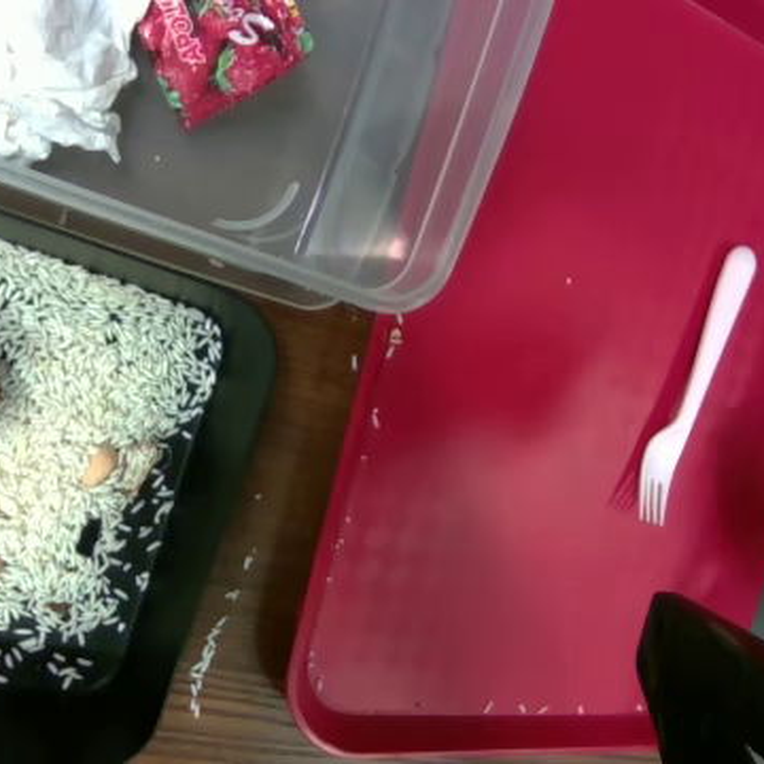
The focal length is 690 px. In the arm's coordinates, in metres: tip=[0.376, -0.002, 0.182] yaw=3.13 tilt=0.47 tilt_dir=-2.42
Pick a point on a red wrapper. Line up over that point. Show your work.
Red wrapper: pixel (221, 45)
Where the gripper would land: (138, 403)
Gap right in the image ≈ 0.030 m
Gap up in the image ≈ 0.129 m
Image right, in the arm's axes = (cos(yaw), sin(yaw)) = (cos(3.13), sin(3.13)) = (-1.000, 0.012)
Image up, in the arm's axes = (-sin(yaw), cos(yaw)) = (-0.012, -1.000)
Move = gap right · image right + gap up · image up = 0.030 · (-1.000, 0.012) + 0.129 · (-0.012, -1.000) = (-0.032, -0.129) m
New position = tip + move = (0.376, -0.002) + (-0.032, -0.129) = (0.344, -0.131) m
Distance to move = √((-0.032)² + (-0.129)²) = 0.133 m
Lined up before moving (within 0.02 m)? 0.133 ≥ 0.02, so no
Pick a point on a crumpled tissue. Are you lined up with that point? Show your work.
Crumpled tissue: pixel (24, 75)
Where the gripper would land: (138, 403)
Gap right in the image ≈ -0.035 m
Gap up in the image ≈ 0.112 m
Image right, in the arm's axes = (cos(yaw), sin(yaw)) = (cos(3.13), sin(3.13)) = (-1.000, 0.012)
Image up, in the arm's axes = (-sin(yaw), cos(yaw)) = (-0.012, -1.000)
Move = gap right · image right + gap up · image up = -0.035 · (-1.000, 0.012) + 0.112 · (-0.012, -1.000) = (0.034, -0.112) m
New position = tip + move = (0.376, -0.002) + (0.034, -0.112) = (0.410, -0.114) m
Distance to move = √(0.034² + (-0.112)²) = 0.117 m
Lined up (within 0.02 m)? 0.117 ≥ 0.02, so no
